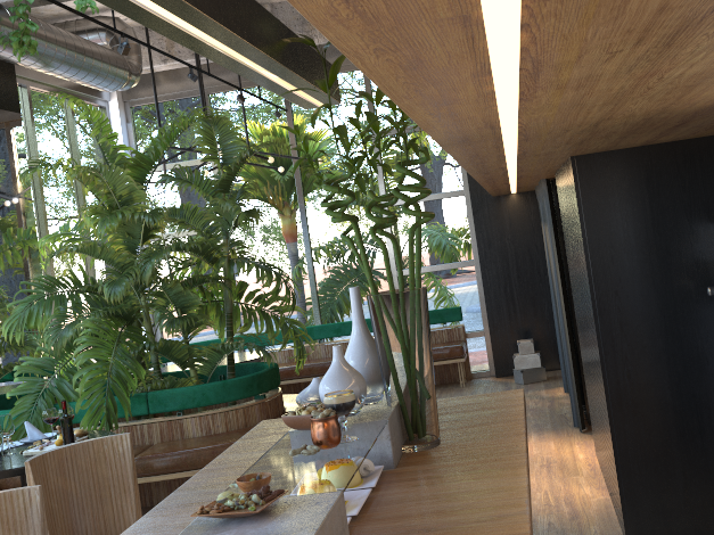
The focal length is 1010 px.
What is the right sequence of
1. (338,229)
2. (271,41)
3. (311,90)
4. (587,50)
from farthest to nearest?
1. (338,229)
2. (311,90)
3. (271,41)
4. (587,50)

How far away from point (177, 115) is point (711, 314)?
325 inches

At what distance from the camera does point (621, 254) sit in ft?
16.9

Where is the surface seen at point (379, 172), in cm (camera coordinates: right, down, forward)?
(26, -110, 1166)

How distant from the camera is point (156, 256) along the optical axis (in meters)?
7.73

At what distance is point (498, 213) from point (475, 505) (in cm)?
891

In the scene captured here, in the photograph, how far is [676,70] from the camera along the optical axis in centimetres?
220

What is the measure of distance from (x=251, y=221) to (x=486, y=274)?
4271 millimetres

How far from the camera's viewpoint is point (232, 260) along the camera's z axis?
8391 mm

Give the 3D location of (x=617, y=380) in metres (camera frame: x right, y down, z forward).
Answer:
(1.34, 0.58, 5.19)

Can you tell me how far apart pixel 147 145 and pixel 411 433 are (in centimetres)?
948

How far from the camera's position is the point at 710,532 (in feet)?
16.9

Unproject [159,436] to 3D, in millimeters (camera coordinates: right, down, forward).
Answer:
(-1465, 1256, 7687)

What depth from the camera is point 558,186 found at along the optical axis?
6913 millimetres

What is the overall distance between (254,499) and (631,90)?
1.33m

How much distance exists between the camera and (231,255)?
851 cm

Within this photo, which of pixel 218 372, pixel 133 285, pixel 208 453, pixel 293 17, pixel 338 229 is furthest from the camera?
pixel 338 229

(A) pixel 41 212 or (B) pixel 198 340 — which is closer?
(A) pixel 41 212

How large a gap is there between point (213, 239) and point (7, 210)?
1764 millimetres

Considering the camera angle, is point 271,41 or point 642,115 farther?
point 642,115

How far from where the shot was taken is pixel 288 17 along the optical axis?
429 inches

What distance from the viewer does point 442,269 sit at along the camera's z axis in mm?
11599

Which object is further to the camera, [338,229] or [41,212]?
[338,229]
